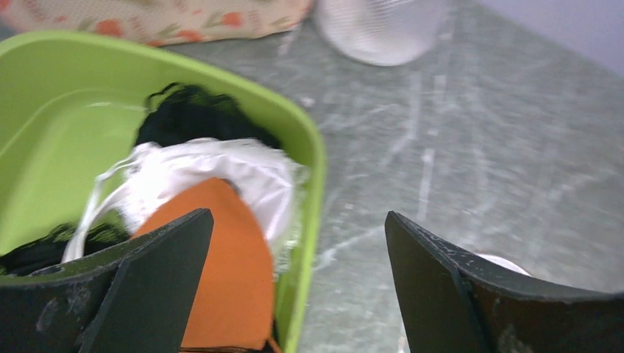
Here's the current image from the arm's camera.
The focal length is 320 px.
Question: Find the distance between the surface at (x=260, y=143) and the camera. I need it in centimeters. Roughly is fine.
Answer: 28

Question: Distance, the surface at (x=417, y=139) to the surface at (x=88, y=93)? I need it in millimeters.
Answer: 378

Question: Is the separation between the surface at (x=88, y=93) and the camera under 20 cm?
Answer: No

